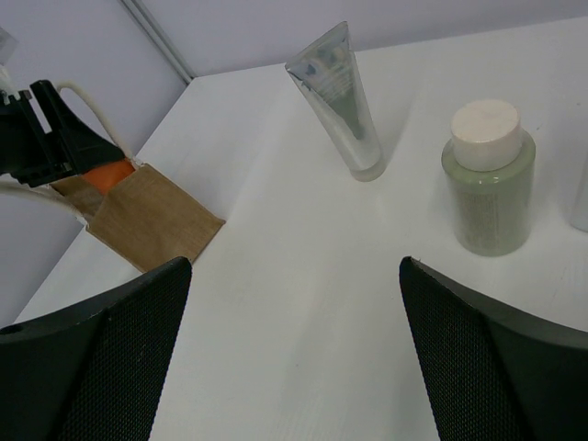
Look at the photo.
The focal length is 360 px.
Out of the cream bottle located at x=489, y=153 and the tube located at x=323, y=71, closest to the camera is the cream bottle.
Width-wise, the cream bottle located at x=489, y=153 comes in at 0.064 m.
